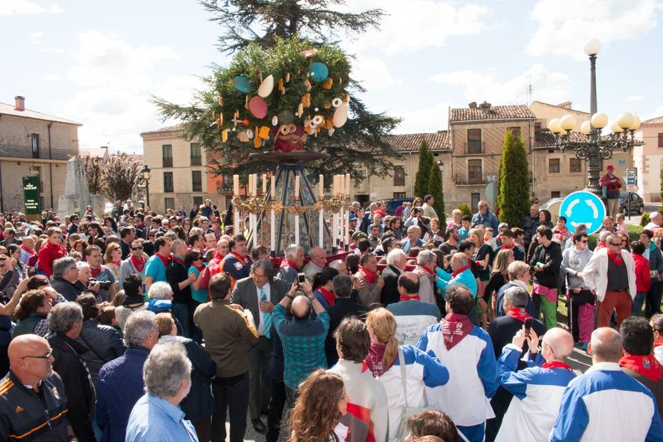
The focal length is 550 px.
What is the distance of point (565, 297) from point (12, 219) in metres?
16.6

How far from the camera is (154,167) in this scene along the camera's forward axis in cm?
4834

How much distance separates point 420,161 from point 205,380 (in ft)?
76.2

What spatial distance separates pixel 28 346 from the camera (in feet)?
11.0

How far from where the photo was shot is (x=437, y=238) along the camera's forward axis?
10.6 m

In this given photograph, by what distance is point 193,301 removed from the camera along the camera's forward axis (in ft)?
25.2

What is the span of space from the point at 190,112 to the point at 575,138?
2601 centimetres

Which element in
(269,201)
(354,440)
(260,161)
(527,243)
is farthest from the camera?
(260,161)

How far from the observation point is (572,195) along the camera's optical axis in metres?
8.93

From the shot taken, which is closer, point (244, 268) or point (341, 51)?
point (244, 268)

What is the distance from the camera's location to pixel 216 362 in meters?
4.98

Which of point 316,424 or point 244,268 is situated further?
point 244,268

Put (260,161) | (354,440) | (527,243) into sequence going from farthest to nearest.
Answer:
(260,161)
(527,243)
(354,440)

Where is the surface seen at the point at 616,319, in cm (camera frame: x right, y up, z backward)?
(435, -150, -842)

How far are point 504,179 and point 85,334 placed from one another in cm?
1330

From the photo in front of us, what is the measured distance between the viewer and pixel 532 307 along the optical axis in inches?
252

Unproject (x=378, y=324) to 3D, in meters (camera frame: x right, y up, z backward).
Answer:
(0.32, -0.72, -3.83)

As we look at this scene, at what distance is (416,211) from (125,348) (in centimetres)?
919

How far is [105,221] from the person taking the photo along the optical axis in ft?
45.8

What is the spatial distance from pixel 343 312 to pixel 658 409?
255 cm

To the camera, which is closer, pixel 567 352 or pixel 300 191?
pixel 567 352

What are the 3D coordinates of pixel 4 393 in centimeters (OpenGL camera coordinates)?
(-195, -103, -329)

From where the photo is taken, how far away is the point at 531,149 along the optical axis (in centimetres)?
4181
